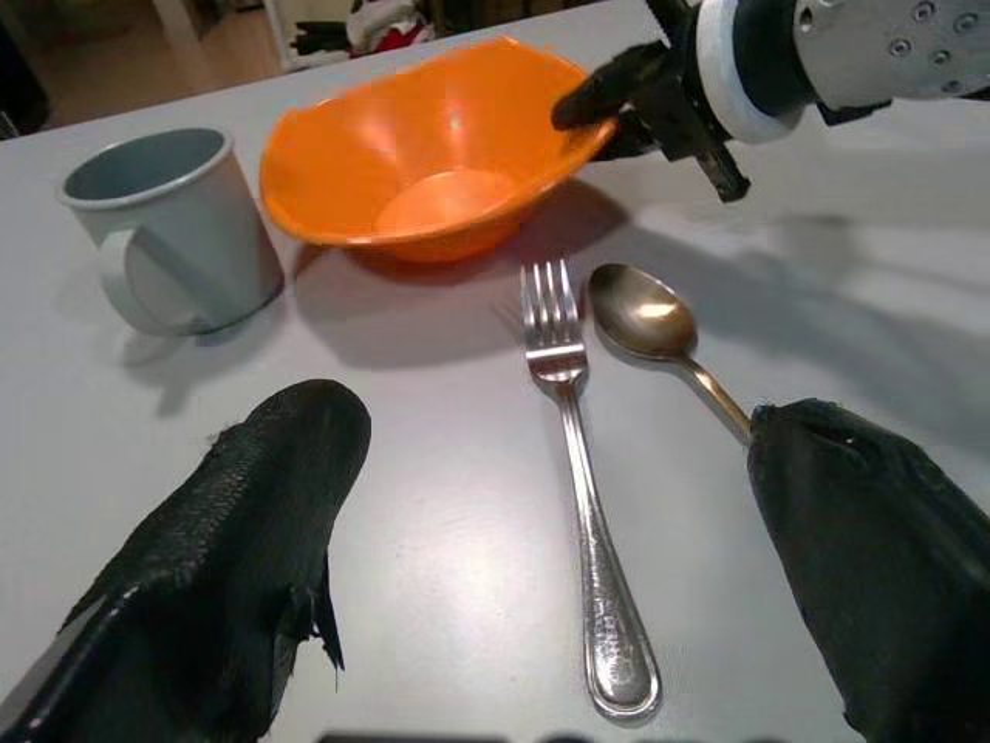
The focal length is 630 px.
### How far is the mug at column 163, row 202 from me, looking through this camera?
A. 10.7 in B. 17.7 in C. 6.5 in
A. 10.7 in

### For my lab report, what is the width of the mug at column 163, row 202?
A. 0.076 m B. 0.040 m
A. 0.076 m

